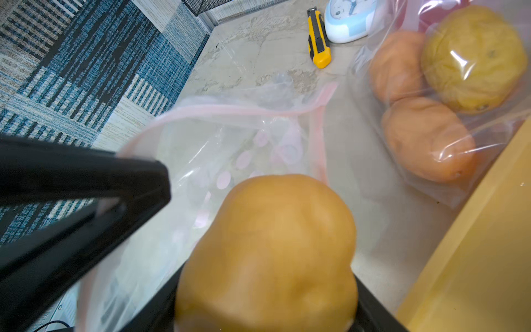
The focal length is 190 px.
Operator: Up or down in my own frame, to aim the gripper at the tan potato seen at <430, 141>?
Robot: up
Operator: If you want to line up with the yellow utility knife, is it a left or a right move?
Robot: right
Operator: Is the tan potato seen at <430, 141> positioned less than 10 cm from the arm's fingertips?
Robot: no
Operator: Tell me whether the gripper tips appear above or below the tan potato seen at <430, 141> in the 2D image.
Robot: below
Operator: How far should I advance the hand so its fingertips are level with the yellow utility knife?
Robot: 34.0 cm
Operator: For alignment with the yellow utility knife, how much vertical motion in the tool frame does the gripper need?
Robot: up by 12.7 cm
